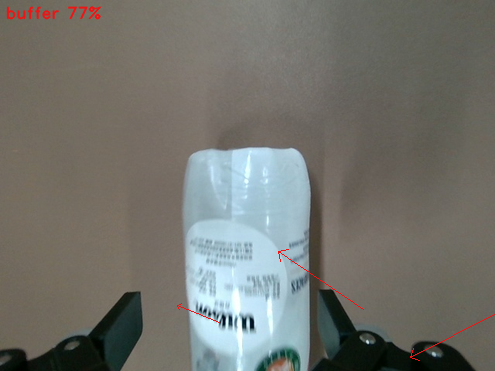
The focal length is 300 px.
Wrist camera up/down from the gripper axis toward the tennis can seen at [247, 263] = Up
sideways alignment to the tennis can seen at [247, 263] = Right by 1 cm
